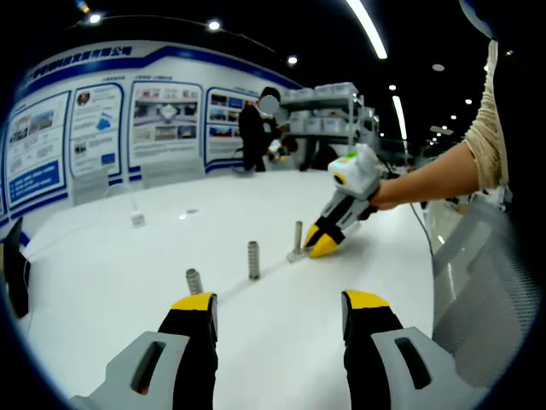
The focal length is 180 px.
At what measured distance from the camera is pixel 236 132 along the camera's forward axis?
2.430 m

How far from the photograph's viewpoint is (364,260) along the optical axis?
0.941ft

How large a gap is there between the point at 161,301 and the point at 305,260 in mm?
229

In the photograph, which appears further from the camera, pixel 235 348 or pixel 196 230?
pixel 196 230

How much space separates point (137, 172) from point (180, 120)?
797mm

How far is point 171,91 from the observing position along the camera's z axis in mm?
1538

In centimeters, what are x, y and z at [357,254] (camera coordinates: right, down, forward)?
(15.3, 8.3, 30.7)

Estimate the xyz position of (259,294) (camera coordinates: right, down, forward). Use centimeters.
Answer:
(-2.1, 10.8, 21.3)

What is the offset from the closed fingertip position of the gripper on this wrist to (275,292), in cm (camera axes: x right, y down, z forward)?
(-0.3, 4.9, 10.2)

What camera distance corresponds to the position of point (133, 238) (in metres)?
0.312

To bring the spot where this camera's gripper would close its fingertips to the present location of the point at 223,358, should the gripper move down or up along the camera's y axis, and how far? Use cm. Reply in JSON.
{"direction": "down", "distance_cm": 8.0}

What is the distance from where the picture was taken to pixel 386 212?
552mm

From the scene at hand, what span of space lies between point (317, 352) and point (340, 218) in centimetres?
21.2

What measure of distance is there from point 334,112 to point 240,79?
7.612 feet

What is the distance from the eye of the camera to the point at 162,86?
4.695 ft

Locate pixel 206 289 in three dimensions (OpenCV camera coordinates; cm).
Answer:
(-9.3, 10.6, 21.3)

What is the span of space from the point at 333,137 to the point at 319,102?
627 millimetres

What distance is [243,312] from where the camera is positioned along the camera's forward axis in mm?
182

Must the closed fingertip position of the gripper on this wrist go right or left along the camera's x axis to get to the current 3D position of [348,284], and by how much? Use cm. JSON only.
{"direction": "right", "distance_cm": 10.0}

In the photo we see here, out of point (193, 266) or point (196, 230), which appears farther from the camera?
point (196, 230)

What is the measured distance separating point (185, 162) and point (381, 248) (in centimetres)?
113.6

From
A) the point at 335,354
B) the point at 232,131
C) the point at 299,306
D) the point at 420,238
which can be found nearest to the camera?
the point at 335,354

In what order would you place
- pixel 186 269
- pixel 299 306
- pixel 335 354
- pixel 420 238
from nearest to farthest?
pixel 335 354 → pixel 299 306 → pixel 186 269 → pixel 420 238

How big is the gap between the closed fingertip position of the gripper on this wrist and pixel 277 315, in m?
0.089

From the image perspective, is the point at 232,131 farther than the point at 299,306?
Yes

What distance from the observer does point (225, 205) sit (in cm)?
56.8

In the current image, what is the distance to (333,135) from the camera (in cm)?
233.9
